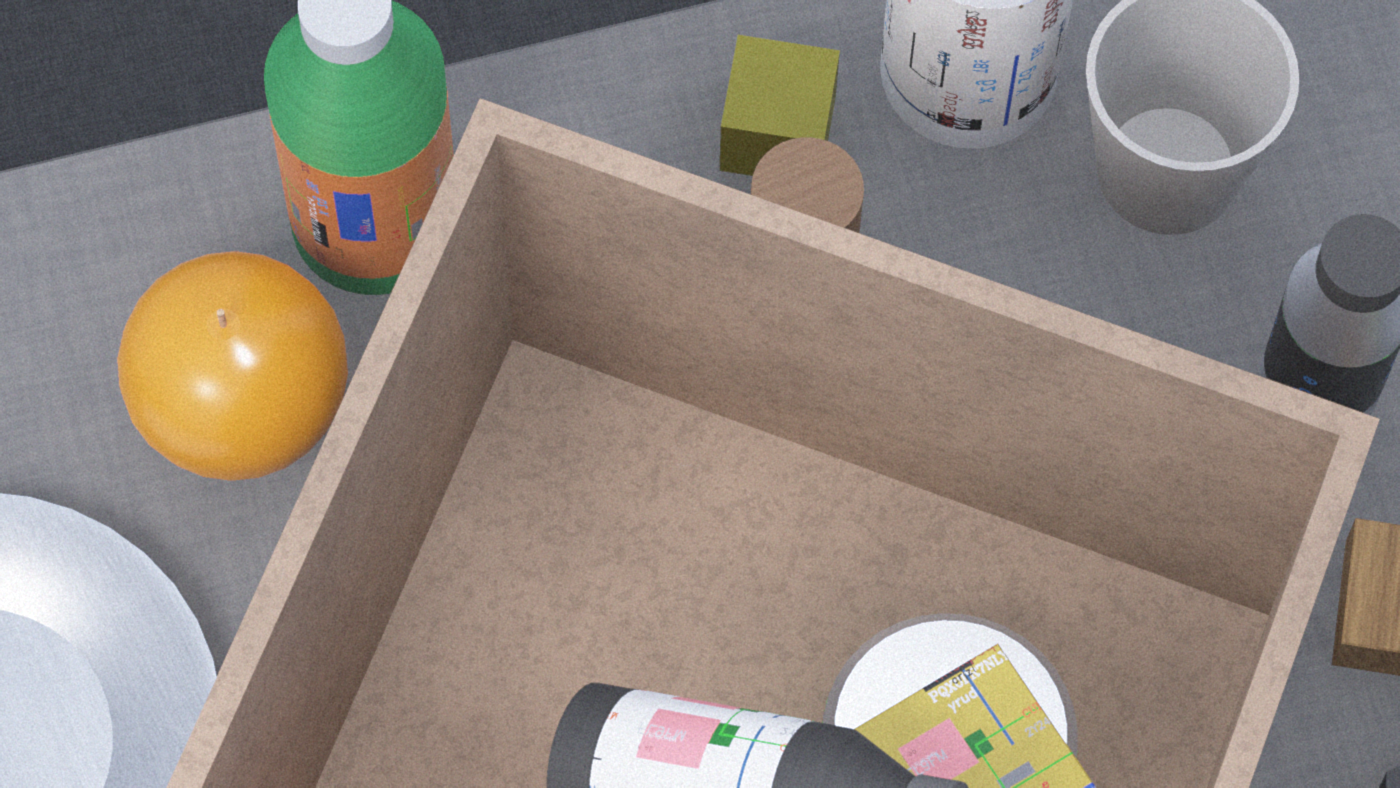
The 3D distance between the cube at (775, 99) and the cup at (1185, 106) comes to 0.15 metres.
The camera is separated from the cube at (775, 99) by 1.52 metres.
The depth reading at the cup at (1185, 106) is 1.55 metres.
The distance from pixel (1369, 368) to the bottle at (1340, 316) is 0.03 metres.
